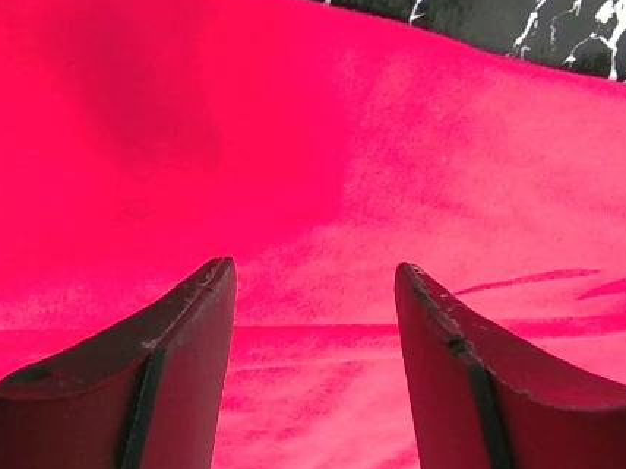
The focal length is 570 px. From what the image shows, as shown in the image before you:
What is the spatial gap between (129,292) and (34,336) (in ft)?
0.09

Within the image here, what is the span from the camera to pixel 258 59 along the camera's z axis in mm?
149

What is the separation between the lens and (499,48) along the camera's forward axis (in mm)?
181

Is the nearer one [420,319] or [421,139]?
[420,319]

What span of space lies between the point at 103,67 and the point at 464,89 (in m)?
0.10

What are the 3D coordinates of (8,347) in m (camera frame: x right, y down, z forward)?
(-0.085, 0.031, 0.162)

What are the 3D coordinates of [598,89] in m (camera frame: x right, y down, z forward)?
(0.101, -0.051, 0.197)

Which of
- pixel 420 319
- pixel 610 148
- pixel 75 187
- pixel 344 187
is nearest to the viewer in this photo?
pixel 420 319

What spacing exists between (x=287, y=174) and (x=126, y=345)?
0.09 m

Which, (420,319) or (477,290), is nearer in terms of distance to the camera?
(420,319)

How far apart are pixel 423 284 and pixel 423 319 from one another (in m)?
0.01

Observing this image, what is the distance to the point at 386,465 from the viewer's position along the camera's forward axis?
251mm

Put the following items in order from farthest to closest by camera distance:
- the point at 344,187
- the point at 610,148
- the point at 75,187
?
the point at 610,148 → the point at 344,187 → the point at 75,187

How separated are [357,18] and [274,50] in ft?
0.08

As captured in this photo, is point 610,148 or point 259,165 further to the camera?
point 610,148

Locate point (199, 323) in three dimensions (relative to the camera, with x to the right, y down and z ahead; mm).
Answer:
(-21, 16, 106)

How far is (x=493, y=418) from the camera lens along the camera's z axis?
0.07m

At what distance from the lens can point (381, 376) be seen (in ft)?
0.74

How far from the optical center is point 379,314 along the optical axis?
20.9cm

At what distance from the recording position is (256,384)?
0.665ft

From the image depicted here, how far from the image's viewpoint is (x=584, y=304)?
0.833 ft

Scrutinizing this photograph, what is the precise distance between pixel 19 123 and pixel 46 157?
10 mm

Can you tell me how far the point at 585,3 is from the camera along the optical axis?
0.612 ft
